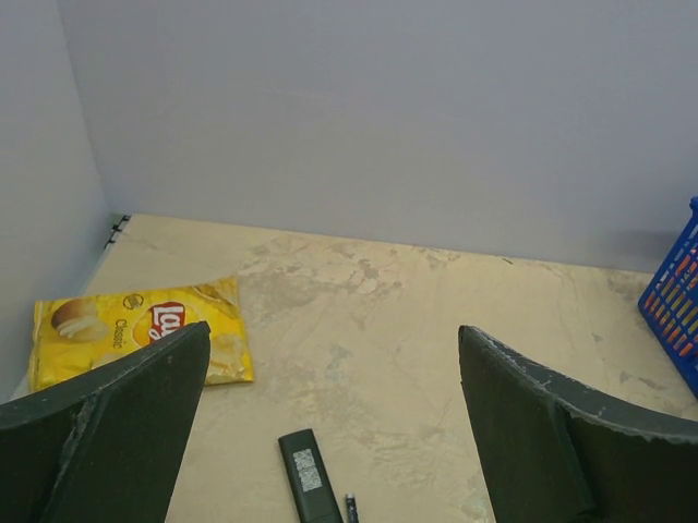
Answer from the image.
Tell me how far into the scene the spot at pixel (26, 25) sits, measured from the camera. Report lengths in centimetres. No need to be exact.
Roughly 47 centimetres from the viewpoint.
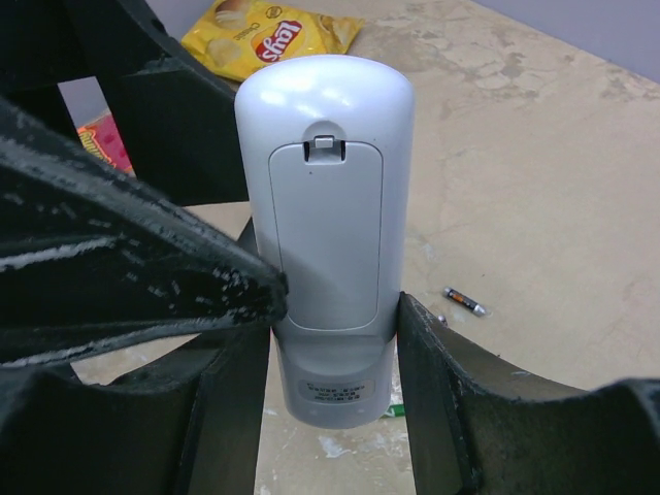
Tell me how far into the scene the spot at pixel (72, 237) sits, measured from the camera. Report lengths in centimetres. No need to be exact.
Roughly 8 centimetres from the viewpoint.
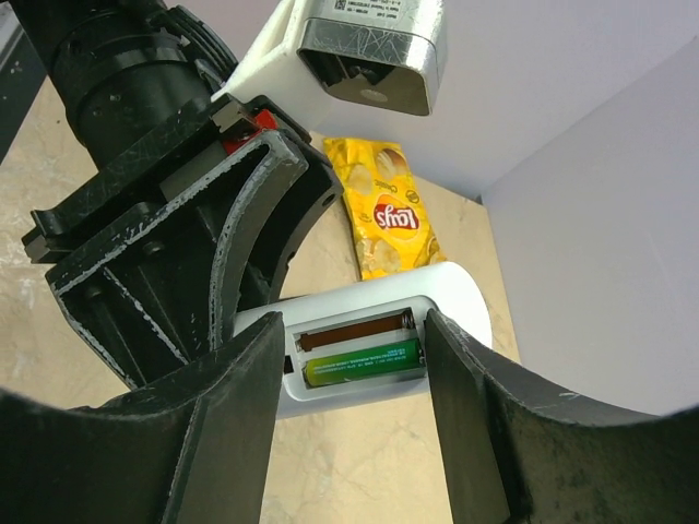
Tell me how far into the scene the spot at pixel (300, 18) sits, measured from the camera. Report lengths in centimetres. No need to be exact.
Roughly 13 centimetres from the viewpoint.
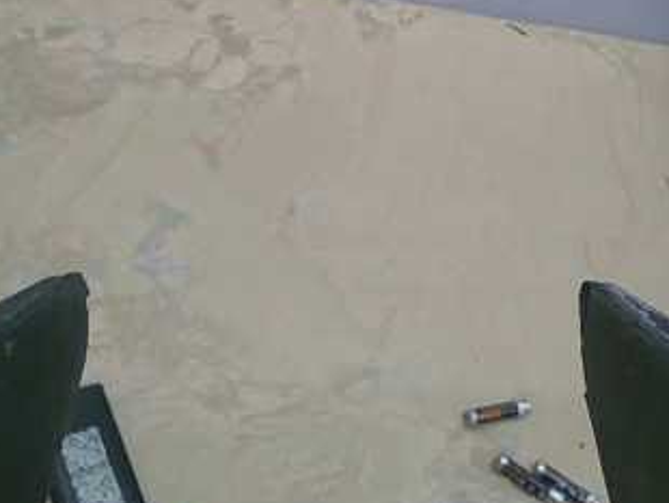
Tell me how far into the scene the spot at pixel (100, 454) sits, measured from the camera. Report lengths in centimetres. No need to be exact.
Roughly 42 centimetres from the viewpoint.
